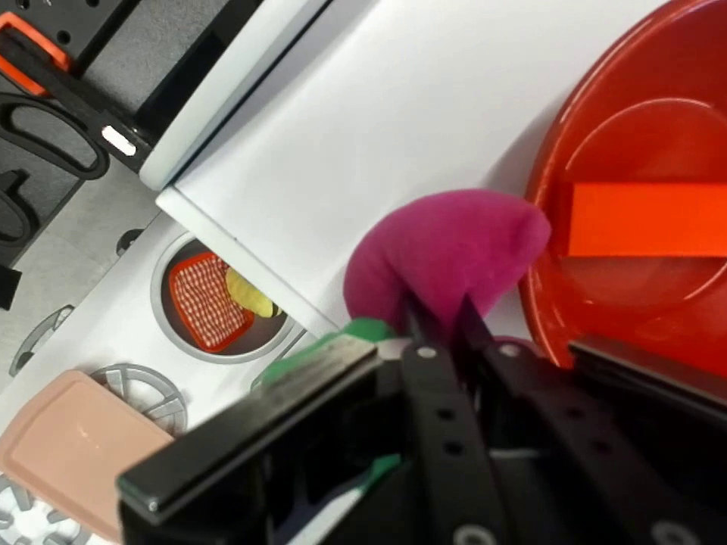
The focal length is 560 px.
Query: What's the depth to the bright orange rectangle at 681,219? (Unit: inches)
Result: about 7.8 inches
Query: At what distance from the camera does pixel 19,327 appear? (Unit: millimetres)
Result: about 1048 millimetres
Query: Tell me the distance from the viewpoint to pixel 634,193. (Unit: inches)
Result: about 7.6 inches
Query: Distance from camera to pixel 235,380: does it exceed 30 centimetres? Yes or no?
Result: yes
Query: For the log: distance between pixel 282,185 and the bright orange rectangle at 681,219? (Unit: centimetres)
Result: about 14.5 centimetres
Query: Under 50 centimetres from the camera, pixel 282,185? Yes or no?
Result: yes
